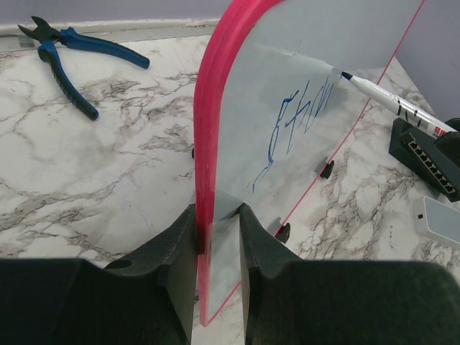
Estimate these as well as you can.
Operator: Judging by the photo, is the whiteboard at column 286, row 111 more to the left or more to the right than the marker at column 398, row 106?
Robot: Left.
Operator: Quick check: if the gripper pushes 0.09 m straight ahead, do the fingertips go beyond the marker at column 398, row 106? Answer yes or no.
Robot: Yes.
